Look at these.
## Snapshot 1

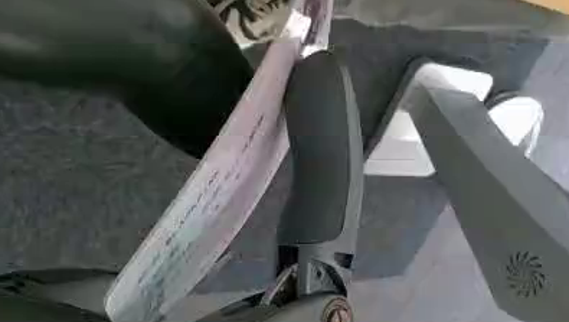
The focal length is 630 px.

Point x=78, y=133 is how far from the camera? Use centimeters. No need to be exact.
Around 114 centimetres.
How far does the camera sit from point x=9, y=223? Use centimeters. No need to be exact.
Around 118 centimetres.
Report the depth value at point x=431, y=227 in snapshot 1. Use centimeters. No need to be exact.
Around 189 centimetres.
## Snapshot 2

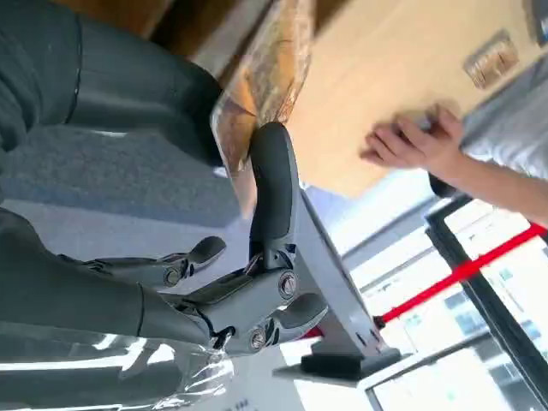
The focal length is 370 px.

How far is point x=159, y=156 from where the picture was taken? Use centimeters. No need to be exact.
Around 147 centimetres.
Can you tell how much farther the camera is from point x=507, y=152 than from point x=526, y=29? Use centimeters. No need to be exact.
Around 40 centimetres.
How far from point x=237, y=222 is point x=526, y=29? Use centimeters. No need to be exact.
Around 179 centimetres.
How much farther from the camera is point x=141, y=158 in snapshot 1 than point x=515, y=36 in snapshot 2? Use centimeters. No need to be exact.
77 centimetres.
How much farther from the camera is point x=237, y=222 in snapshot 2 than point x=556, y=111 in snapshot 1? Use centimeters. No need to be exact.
30 centimetres.
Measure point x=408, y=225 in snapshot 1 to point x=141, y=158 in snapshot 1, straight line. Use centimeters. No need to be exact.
Around 89 centimetres.
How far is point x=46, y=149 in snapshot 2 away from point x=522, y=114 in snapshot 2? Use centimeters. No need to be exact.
Around 137 centimetres.
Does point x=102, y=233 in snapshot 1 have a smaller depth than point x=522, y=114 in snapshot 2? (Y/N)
N.
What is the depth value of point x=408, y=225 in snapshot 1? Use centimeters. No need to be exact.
Around 182 centimetres.
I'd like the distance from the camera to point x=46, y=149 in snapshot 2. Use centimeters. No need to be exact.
Around 122 centimetres.
